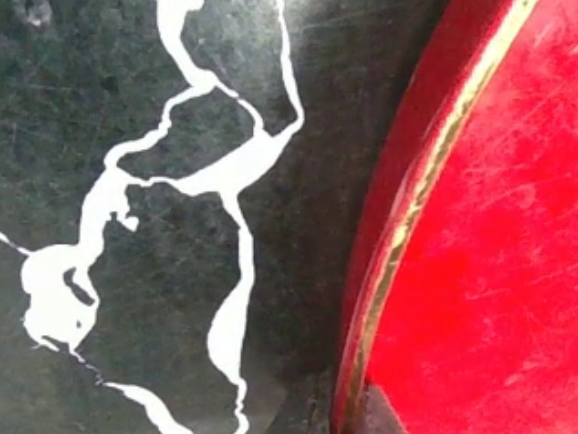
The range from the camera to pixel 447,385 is 0.147m.
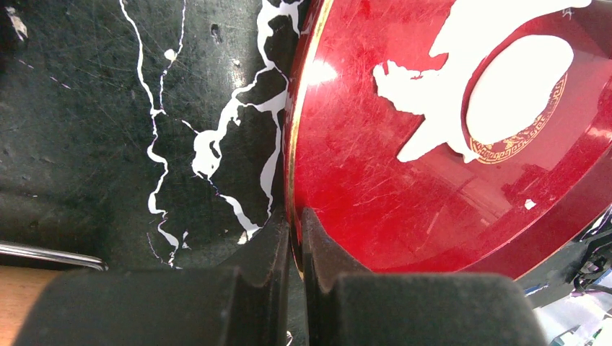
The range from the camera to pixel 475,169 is 0.187m.
